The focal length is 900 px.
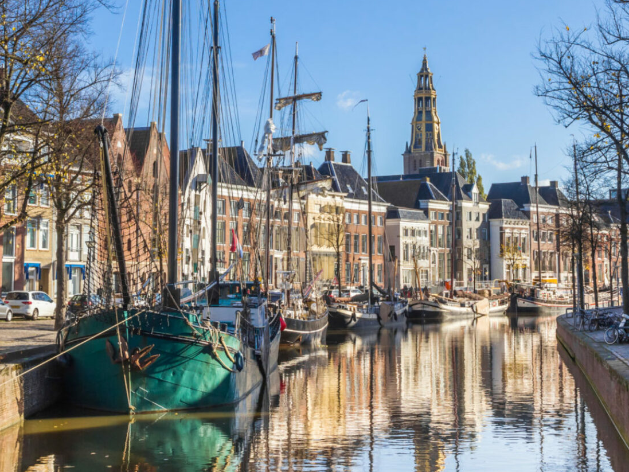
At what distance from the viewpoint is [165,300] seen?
24.0 meters

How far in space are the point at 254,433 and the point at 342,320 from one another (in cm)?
4217

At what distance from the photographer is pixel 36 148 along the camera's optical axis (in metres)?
26.4

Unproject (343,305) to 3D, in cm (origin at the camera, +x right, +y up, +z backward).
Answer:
(206, -502, -6477)

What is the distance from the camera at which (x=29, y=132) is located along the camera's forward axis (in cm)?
2715

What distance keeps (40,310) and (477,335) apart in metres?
29.1

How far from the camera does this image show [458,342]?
54.1 meters

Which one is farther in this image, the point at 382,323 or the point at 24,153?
the point at 382,323

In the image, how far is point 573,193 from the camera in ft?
174

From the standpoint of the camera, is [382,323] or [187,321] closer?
[187,321]

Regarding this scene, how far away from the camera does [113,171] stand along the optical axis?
24.5 metres

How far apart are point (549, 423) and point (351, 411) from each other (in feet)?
18.7

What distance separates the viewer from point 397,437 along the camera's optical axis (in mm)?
21893

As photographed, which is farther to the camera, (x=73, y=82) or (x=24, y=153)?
(x=73, y=82)

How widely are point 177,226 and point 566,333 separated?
987 inches

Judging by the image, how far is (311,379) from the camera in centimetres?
3447

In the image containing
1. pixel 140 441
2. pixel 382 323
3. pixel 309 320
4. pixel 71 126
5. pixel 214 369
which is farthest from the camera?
pixel 382 323

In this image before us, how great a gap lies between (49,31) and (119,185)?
550 centimetres

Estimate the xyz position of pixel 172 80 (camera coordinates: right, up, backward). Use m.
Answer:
(-3.99, 4.38, -25.55)

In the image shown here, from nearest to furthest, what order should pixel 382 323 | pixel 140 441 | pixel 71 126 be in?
pixel 140 441, pixel 71 126, pixel 382 323

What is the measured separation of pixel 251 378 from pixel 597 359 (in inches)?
419

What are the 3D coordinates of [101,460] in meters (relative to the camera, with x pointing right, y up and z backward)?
(-4.45, -4.70, -18.94)

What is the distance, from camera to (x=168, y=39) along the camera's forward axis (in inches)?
1067
